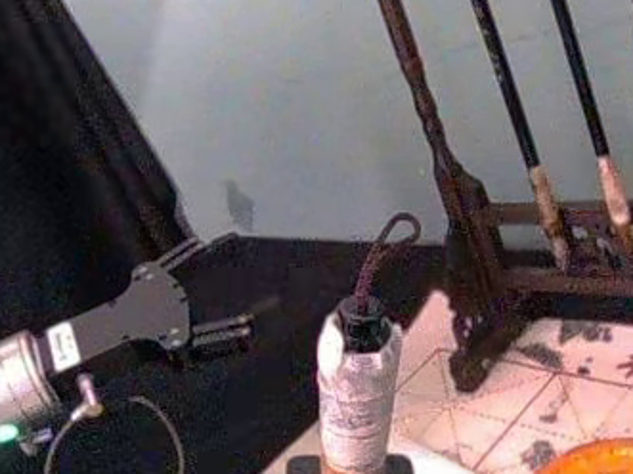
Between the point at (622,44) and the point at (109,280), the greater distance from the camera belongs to the point at (109,280).
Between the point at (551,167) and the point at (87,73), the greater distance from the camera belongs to the point at (87,73).
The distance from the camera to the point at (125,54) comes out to ninety-six centimetres.
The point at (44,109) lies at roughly one hundred centimetres from the camera.
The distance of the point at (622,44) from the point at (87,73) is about seventy-four centimetres.
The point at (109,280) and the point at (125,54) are thirty-one centimetres apart.
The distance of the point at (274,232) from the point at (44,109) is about thirty-six centimetres.
